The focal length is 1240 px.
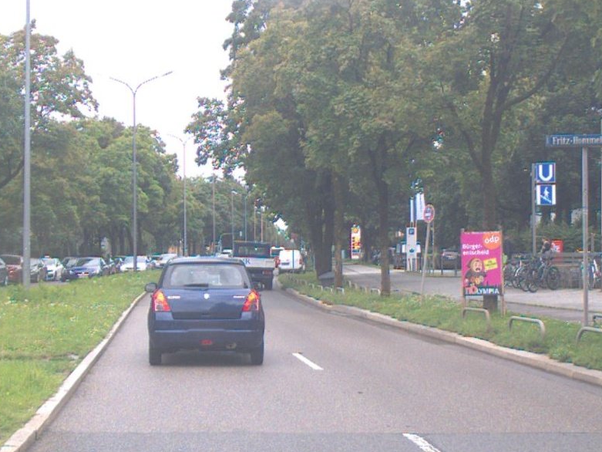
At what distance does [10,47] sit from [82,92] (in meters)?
6.32

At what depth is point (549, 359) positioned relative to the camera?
17688 mm

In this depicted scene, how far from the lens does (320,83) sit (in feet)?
113

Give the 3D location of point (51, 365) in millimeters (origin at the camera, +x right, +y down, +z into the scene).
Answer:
(-3191, 1704, 15781)

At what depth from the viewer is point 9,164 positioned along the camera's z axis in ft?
251

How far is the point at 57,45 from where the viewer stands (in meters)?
75.8

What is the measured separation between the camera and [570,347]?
701 inches

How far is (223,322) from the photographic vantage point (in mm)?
16899

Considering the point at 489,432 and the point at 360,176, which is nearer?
the point at 489,432

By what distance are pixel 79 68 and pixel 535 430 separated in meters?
70.1

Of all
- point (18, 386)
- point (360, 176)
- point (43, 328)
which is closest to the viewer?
point (18, 386)

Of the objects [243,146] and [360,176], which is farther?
[243,146]

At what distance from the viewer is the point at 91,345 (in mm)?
20138

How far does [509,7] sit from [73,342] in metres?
9.97

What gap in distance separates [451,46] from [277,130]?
23839 mm

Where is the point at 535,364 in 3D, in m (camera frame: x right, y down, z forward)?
(3.33, 1.87, 17.80)

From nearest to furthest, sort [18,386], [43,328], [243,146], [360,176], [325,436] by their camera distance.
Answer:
1. [325,436]
2. [18,386]
3. [43,328]
4. [360,176]
5. [243,146]

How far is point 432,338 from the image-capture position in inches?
974

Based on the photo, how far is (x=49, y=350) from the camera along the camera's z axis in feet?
62.9

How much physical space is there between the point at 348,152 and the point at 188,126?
2923cm

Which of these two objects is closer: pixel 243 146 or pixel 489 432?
pixel 489 432

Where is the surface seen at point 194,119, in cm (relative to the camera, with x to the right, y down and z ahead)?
(-533, -503, 6221)

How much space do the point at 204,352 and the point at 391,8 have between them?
1187cm
